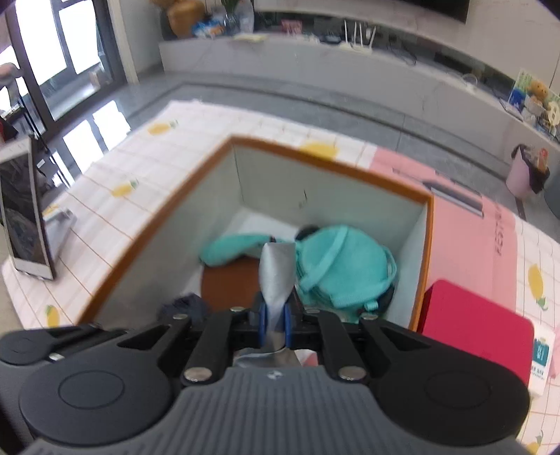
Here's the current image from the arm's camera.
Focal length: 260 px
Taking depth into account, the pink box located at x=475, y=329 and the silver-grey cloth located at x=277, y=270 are 142 mm apart.
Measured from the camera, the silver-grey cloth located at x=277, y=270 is 124 mm away.
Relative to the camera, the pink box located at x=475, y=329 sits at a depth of 131 mm.
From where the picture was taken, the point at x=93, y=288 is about 273 mm away.
